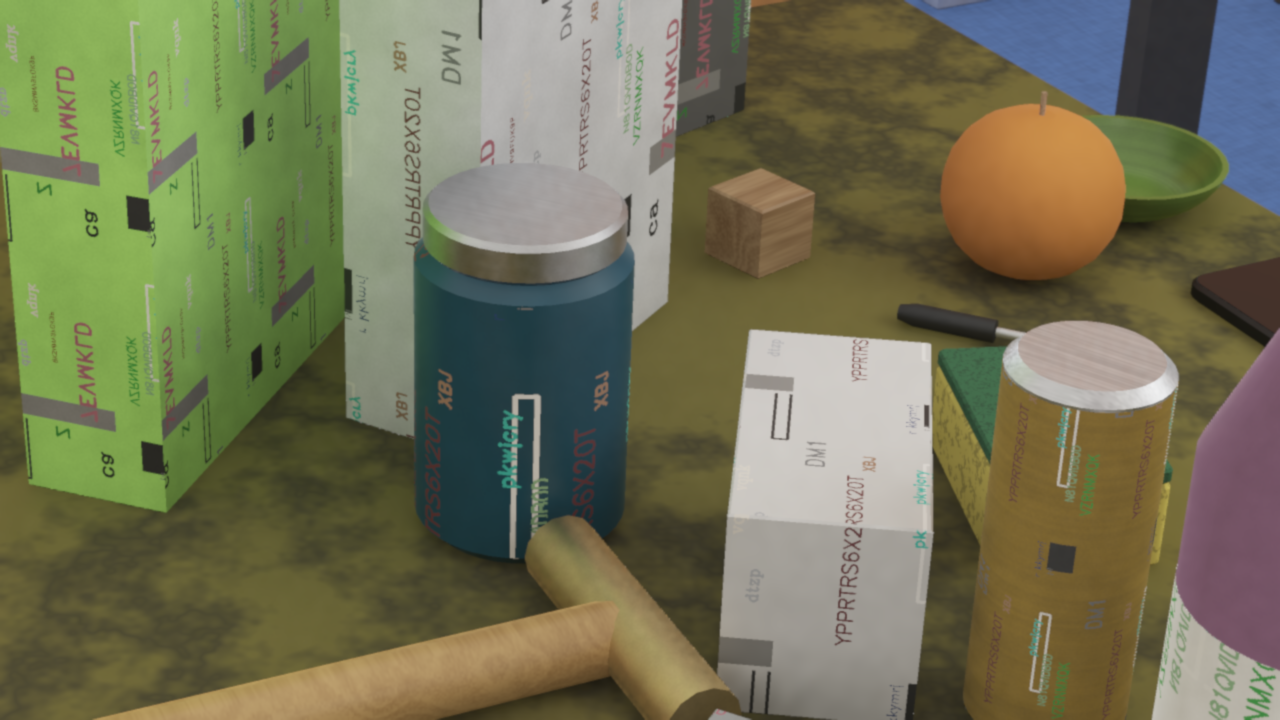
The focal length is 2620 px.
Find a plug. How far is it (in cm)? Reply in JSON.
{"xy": [954, 323], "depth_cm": 108.6}
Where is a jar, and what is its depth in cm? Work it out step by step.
Position in the image: (521, 356)
Opposite edges: (524, 163), (524, 563)
Apparent size = 563 − 163 = 400 px
Real size ≈ 14.0 cm
Distance from the camera = focal length × real size ÷ apparent size = 2620 × 14.0 ÷ 400 = 91.7 cm
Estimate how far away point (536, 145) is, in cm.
96.4
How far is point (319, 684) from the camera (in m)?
0.817
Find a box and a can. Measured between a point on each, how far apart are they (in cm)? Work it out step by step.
Box: at (829, 528), depth ≈ 81.8 cm
Can: at (1068, 523), depth ≈ 79.4 cm
Offset across the image ≈ 7.1 cm
Depth offset = 81.8 − 79.4 = 2.4 cm
Distance = √(offset across the image² + depth offset²) = √(7.1² + 2.4²) = 7.5 cm
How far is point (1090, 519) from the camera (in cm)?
79.3
